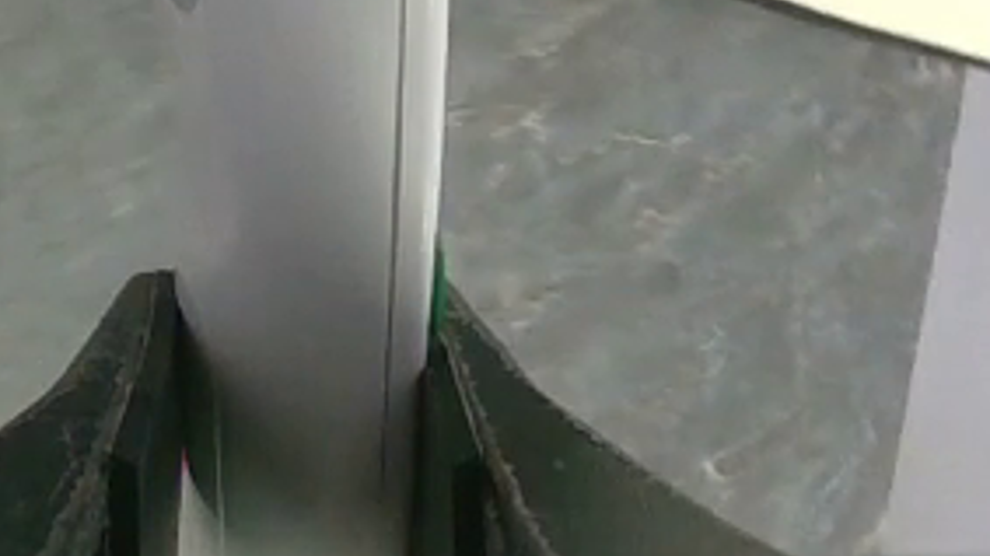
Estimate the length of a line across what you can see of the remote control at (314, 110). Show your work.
Real size ≈ 2.1 cm
Endpoints: (184, 103), (443, 117)
Size in pixels = √((443 - 184)² + (117 - 103)²) = 259 px
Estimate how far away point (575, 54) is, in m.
0.32
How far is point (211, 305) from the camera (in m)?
0.12
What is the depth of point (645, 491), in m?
0.09
